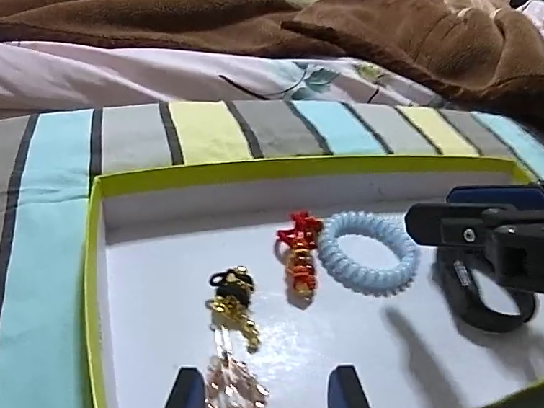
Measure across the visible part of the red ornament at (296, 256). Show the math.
True span ≈ 4.1 cm
Endpoints: (293, 292), (301, 210)
Span in pixels = √((301 − 293)² + (292 − 210)²) = 82 px
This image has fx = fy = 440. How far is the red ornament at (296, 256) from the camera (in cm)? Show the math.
Depth = focal length × true span ÷ span in pixels = 440 × 4.1 ÷ 82 = 22.0 cm
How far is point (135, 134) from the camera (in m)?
0.284
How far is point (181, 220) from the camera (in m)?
0.231
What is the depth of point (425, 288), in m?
0.220
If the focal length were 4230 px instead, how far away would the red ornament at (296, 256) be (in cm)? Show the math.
Depth = focal length × true span ÷ span in pixels = 4230 × 4.1 ÷ 82 = 211.5 cm
